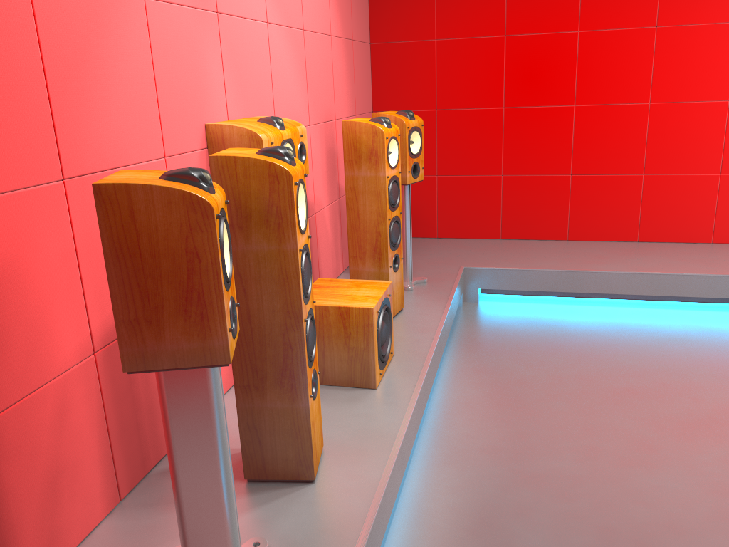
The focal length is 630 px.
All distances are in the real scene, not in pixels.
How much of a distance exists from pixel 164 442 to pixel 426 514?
95 centimetres

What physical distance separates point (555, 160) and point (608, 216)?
576mm

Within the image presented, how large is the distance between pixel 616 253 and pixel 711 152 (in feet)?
3.14

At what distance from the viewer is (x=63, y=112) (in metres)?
1.67

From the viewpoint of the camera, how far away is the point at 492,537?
210 centimetres

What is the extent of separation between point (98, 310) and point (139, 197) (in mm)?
712

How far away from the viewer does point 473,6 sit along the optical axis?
4516 millimetres

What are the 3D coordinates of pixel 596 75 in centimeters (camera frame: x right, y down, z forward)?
(164, -139, 445)

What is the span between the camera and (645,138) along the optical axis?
4491mm

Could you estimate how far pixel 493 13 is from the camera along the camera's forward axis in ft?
14.8

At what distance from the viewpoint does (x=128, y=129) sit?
1.94m

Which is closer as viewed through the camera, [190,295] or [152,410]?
[190,295]

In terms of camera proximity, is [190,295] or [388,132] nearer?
[190,295]

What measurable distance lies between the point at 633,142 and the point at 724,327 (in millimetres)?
1502

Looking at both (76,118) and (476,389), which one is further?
(476,389)

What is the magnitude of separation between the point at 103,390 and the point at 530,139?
12.2ft

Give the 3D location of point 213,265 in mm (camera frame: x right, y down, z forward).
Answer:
(-311, -17, 1302)

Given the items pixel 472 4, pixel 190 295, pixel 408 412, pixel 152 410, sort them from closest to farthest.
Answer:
pixel 190 295, pixel 152 410, pixel 408 412, pixel 472 4

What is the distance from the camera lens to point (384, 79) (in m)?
4.82

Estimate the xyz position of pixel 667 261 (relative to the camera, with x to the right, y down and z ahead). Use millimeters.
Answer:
(2019, -83, 4208)

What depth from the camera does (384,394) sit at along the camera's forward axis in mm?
2569

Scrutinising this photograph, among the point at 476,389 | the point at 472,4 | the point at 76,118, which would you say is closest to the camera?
the point at 76,118

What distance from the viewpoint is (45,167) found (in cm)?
161
